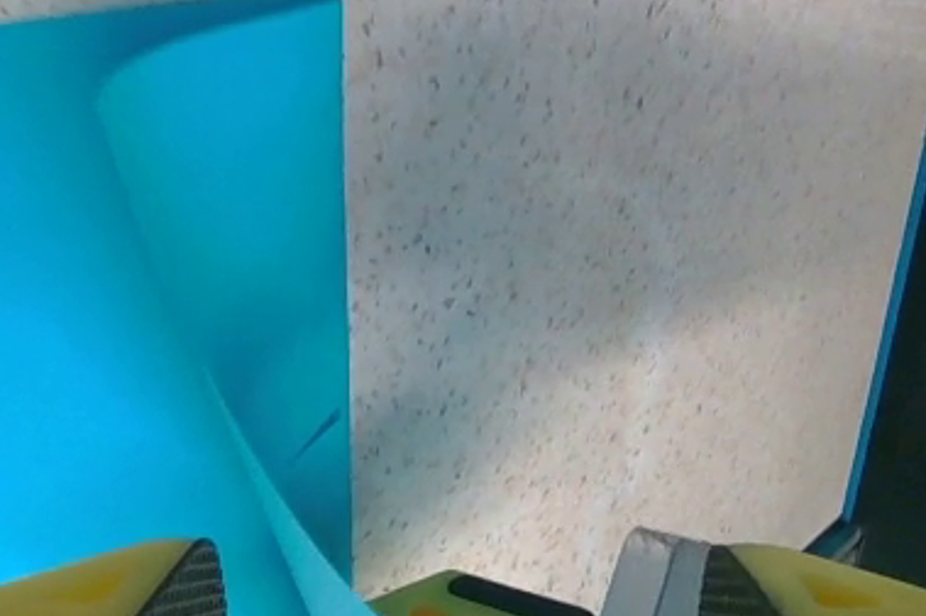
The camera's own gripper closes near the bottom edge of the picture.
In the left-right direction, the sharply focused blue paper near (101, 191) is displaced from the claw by 70 mm to the left.
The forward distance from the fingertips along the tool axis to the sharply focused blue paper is 99 mm.
